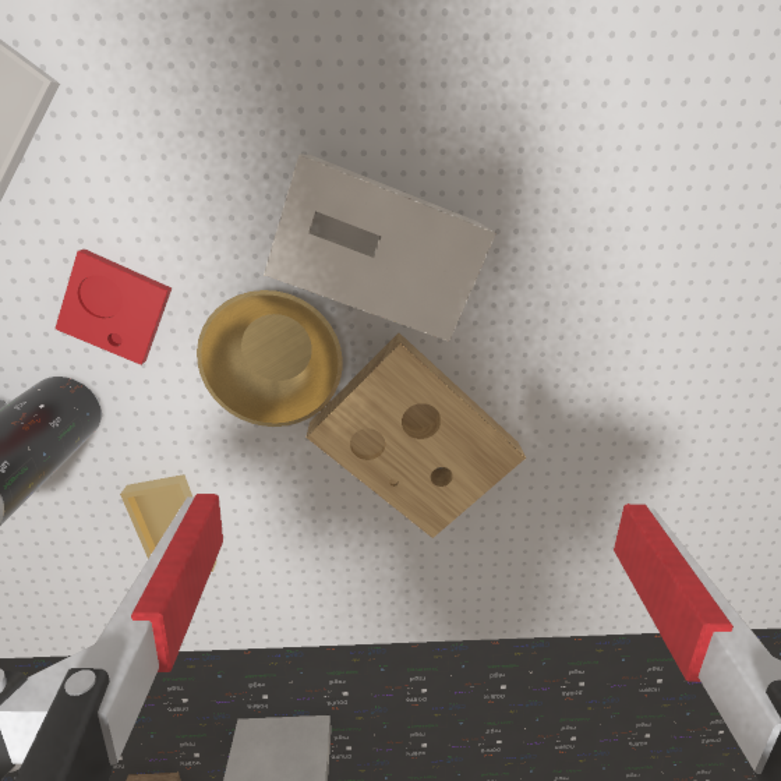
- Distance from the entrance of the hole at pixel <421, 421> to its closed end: 2 cm
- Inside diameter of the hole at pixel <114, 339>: 1 cm
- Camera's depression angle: 68°
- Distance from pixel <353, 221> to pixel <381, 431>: 16 cm
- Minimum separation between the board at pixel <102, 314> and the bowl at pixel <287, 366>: 4 cm
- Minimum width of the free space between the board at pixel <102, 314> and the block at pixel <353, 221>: 8 cm
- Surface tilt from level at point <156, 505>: 0°
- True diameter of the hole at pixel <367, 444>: 3 cm
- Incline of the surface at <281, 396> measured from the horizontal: 49°
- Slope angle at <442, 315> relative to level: 0°
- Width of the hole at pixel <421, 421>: 3 cm
